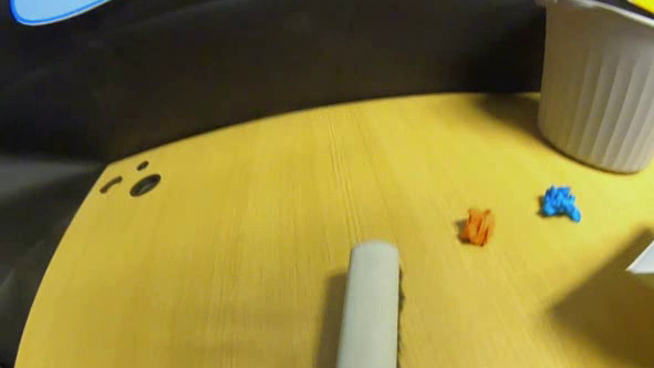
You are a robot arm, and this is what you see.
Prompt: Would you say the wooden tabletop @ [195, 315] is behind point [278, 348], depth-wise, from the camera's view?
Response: yes

